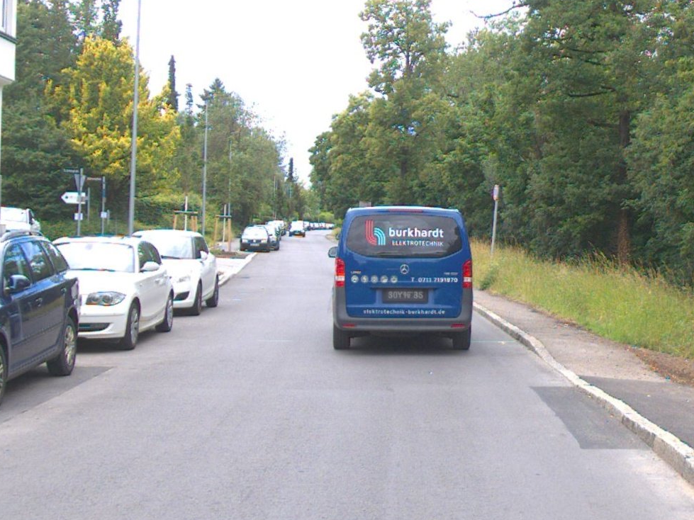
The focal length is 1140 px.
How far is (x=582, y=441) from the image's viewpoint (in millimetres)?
8611

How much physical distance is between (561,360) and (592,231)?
35.0 metres

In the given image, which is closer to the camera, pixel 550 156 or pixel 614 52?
pixel 614 52

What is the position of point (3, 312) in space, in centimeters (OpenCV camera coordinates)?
(-297, 43, 1040)

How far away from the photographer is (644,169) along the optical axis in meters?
40.0

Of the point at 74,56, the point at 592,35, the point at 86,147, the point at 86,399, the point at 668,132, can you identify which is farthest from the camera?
the point at 74,56

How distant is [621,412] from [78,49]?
50072 mm

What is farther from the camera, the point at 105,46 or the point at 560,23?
the point at 105,46

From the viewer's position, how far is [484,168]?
68.4 meters

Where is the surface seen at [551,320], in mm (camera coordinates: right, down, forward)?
(3616, 1024, 19973)

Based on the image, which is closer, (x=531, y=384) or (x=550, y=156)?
(x=531, y=384)

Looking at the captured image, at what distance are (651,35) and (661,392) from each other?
94.8 ft

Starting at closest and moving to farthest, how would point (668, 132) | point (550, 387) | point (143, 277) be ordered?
point (550, 387) < point (143, 277) < point (668, 132)

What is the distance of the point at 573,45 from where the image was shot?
45.0 meters

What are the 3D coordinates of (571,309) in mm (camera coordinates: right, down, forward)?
(4366, 930, 22037)

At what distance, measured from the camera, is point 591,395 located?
1100 centimetres

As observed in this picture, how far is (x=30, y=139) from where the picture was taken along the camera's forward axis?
52385 millimetres

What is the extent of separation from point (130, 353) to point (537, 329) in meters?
6.31

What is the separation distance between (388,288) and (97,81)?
42.5 m

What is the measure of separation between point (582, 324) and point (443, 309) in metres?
6.27

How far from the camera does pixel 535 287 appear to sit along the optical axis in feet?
85.2

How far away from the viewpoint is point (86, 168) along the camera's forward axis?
171 feet

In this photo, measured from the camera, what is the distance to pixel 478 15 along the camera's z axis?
160 ft
